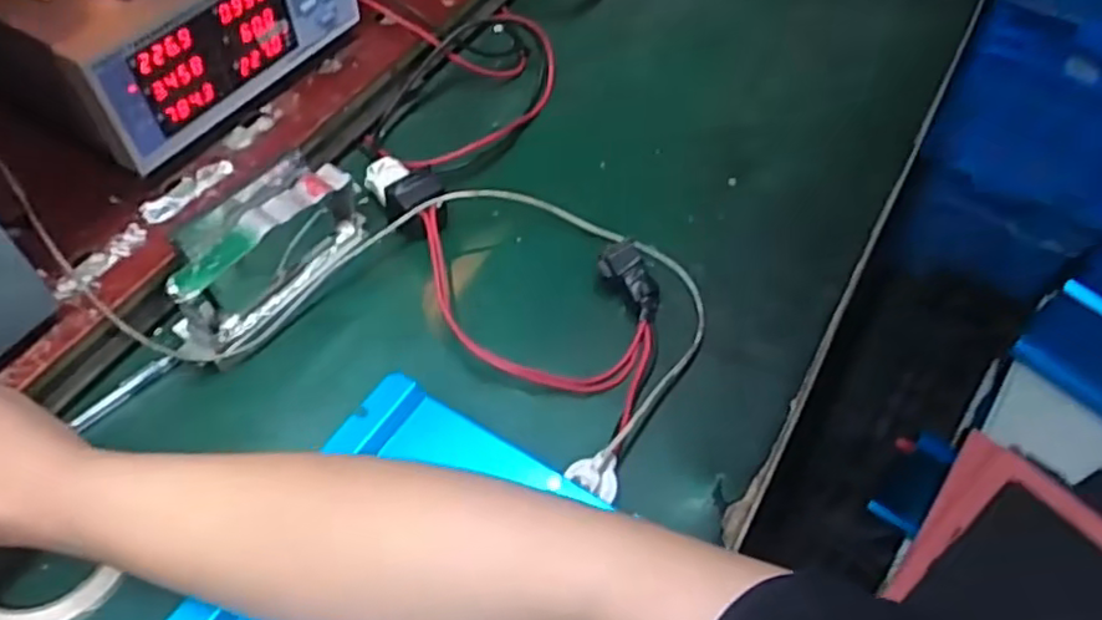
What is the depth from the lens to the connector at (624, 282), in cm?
51.7
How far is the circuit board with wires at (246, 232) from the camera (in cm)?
49.8
